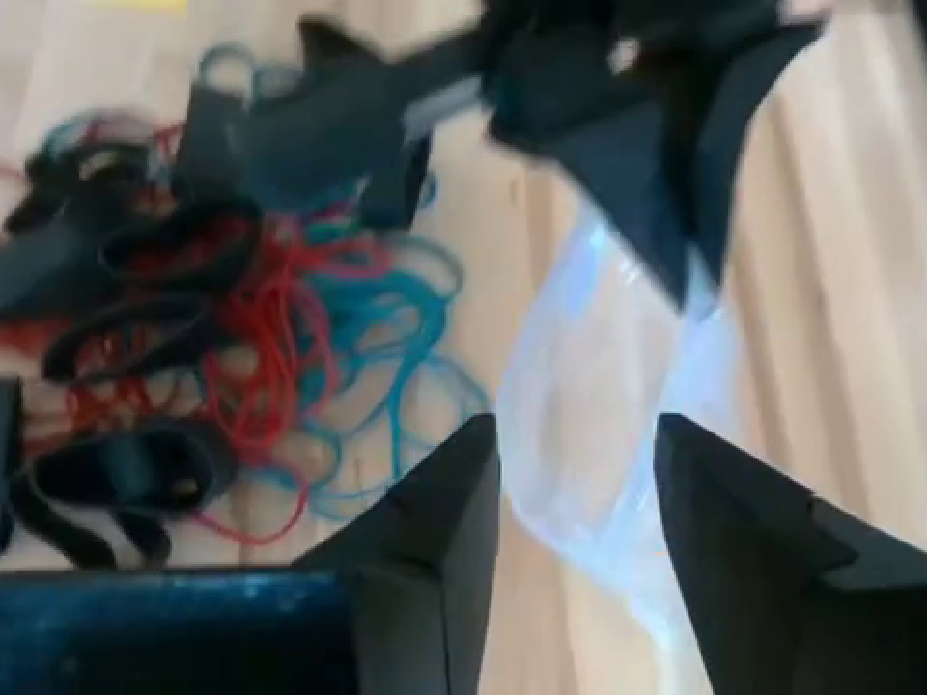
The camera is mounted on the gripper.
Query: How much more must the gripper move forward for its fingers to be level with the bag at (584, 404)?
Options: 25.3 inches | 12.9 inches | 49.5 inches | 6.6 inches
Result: 6.6 inches
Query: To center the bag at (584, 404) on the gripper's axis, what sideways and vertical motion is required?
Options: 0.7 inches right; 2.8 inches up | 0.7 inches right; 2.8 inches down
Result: 0.7 inches right; 2.8 inches down
